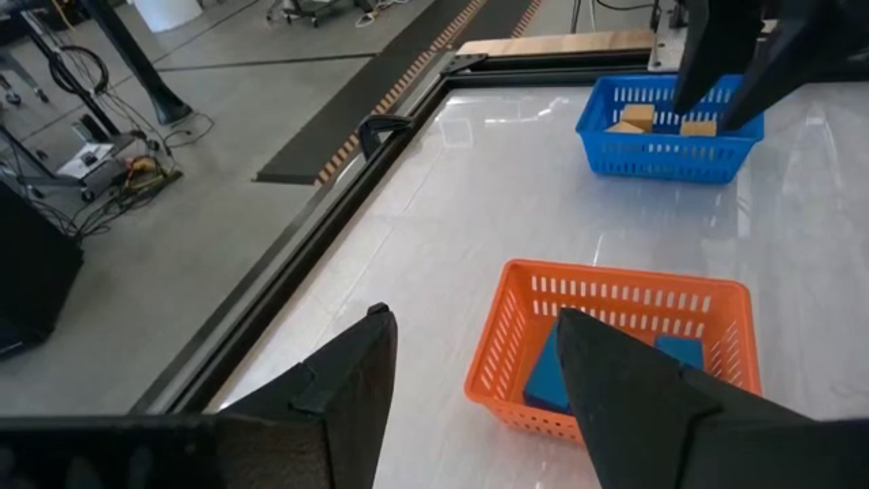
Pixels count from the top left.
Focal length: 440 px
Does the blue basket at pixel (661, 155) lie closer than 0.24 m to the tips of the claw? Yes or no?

No.

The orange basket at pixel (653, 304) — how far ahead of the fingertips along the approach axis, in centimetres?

17.5

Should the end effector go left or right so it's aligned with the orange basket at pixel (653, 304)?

right

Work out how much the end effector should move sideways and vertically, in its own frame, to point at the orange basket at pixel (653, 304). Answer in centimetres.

13.8 to the right; 8.4 down

